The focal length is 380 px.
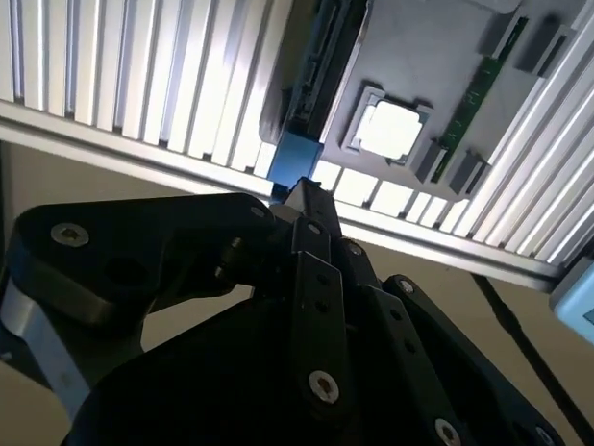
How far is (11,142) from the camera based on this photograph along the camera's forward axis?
36.4cm

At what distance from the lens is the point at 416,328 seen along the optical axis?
0.11 meters

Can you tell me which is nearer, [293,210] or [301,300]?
[301,300]

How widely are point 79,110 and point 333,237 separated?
31.0 centimetres

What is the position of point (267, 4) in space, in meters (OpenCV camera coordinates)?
(-0.023, -0.169, 0.290)

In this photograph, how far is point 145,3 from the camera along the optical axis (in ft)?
0.96

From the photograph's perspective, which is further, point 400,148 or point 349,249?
point 400,148

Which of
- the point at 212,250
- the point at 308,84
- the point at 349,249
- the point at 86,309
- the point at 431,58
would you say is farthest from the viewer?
the point at 431,58

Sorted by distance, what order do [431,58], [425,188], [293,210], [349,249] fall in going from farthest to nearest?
[425,188]
[431,58]
[293,210]
[349,249]

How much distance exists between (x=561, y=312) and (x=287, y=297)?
0.43 meters

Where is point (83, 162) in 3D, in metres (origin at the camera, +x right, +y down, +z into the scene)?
(-0.210, -0.059, 0.368)

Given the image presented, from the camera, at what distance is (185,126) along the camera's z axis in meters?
0.34

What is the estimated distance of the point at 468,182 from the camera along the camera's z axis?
33.5 centimetres

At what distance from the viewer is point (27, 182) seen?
38.7 cm

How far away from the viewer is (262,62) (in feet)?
1.03

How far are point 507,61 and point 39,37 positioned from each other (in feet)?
1.21

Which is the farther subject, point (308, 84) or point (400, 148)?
point (400, 148)

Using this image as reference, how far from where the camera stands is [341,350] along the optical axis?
0.250 feet

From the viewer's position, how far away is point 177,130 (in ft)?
1.13

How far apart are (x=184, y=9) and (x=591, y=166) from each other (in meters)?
0.39

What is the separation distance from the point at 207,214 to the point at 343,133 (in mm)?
254

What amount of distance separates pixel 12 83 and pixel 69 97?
1.87 inches

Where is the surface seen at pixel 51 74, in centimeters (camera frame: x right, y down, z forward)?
(-21.1, -12.7, 32.1)
